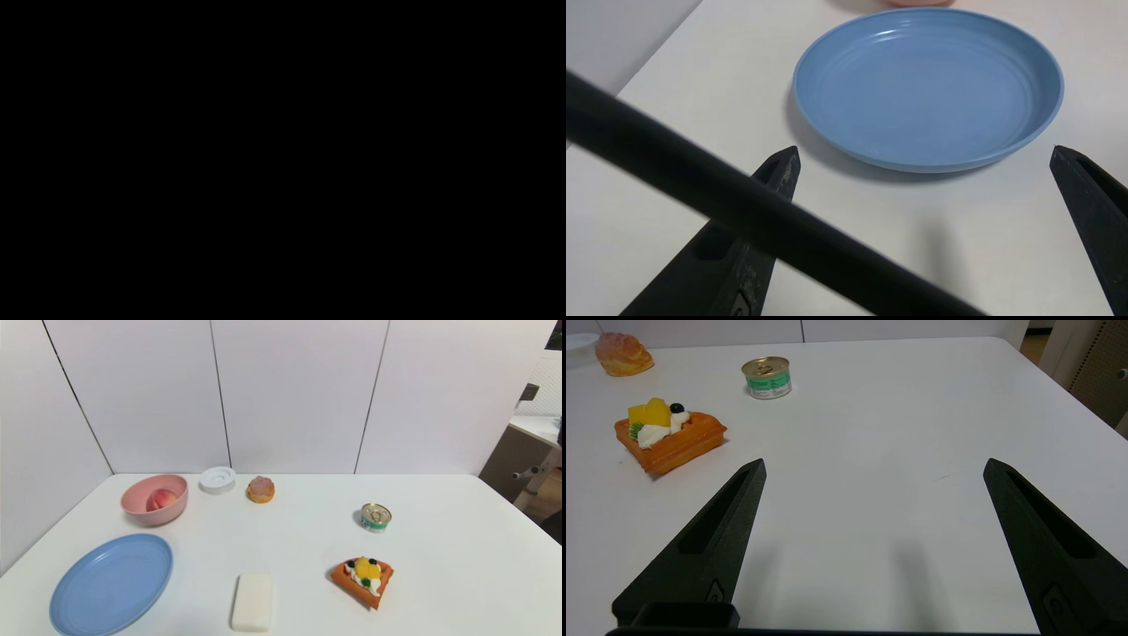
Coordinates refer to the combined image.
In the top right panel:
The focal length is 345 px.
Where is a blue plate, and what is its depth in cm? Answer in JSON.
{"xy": [928, 88], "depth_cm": 28.5}
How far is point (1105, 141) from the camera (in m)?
0.245
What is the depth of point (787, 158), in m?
0.113
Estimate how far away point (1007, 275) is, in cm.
18.2
